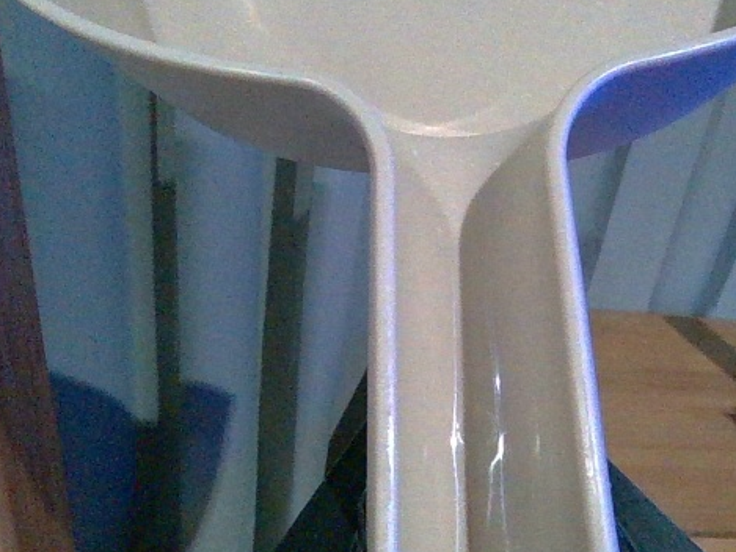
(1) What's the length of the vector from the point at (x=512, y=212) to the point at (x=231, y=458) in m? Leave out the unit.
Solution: 0.758
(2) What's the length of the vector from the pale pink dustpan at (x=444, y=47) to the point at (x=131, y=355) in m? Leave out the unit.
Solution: 0.662
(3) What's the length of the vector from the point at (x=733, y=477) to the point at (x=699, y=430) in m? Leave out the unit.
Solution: 0.075
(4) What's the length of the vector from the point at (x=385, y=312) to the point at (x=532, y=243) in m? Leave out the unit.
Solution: 0.023
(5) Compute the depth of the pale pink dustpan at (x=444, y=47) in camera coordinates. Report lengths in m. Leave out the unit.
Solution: 0.171
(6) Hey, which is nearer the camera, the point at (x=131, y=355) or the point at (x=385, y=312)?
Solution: point at (x=385, y=312)
